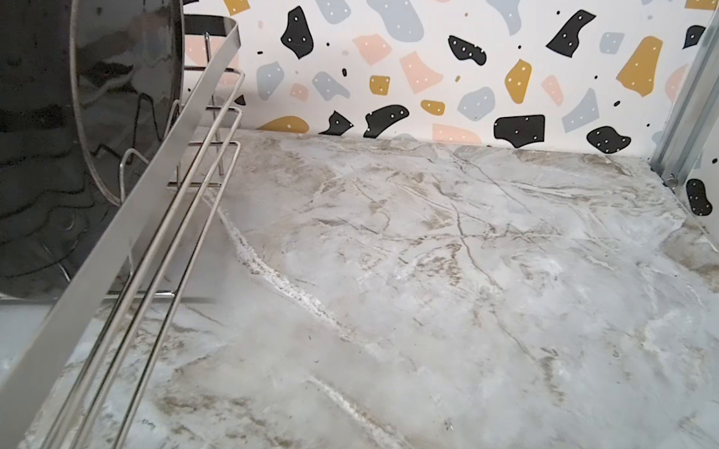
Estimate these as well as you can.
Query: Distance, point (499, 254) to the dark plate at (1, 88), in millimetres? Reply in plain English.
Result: The real-world distance between point (499, 254) and the dark plate at (1, 88) is approximately 278 millimetres.
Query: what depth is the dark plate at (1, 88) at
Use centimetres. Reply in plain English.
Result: The range from the camera to the dark plate at (1, 88) is 15.7 centimetres.
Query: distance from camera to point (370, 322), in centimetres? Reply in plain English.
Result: From the viewpoint of this photo, point (370, 322) is 26.0 centimetres away.
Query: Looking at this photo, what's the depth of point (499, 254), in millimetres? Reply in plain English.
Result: Relative to the camera, point (499, 254) sits at a depth of 312 millimetres.
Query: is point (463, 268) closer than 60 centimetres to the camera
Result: yes
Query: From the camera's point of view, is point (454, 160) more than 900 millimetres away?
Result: no
